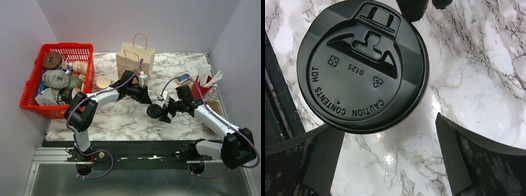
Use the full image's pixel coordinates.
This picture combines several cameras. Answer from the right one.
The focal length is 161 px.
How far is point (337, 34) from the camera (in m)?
0.099
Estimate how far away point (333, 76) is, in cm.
9.8
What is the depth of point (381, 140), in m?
0.228
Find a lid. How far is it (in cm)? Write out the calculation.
Location: (362, 67)
Edges: (296, 66), (428, 66)
Apparent size = 428 - 296 = 132 px
Physical size ≈ 8.4 cm
Distance from the camera = focal length * physical size / apparent size = 161 * 8.4 / 132 = 10.2 cm
